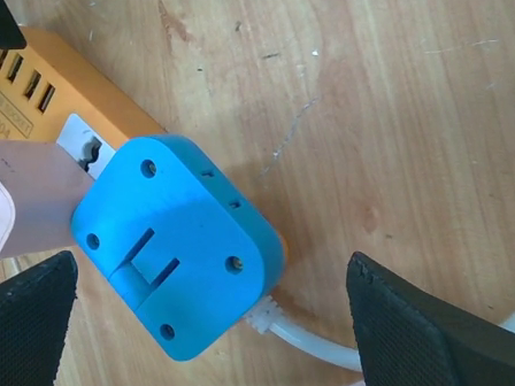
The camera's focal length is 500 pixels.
If the pink plug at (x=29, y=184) were pushed straight away from the blue plug adapter, which way would it move from the camera's view, right or left?

left

To push the blue plug adapter away from the pink plug, should I put my hand on the right or left side of the blue plug adapter, as seen from the camera?

left

